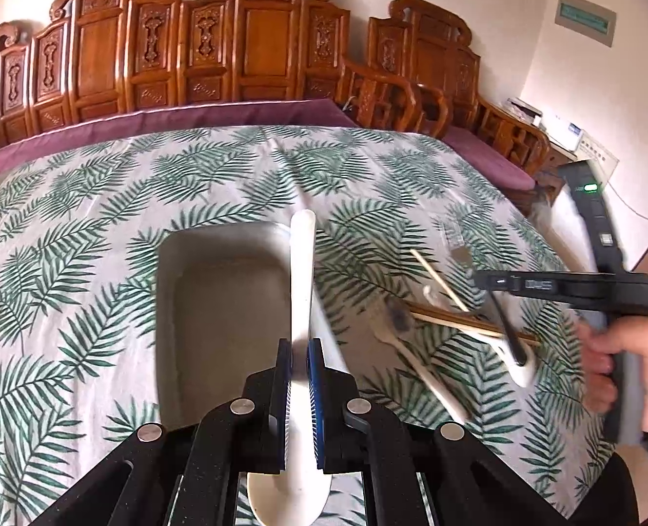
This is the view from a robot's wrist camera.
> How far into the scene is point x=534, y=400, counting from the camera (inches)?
Around 9.8 inches.
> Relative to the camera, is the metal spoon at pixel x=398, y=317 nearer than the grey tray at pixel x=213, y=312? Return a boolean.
false
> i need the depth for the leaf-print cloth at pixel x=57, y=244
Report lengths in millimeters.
Approximately 270 millimeters.
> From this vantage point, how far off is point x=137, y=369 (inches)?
Point x=137, y=369 sits about 8.0 inches away.
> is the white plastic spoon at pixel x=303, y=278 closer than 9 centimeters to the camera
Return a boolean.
false
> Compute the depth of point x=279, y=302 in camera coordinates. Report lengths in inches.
It's 10.9 inches away.
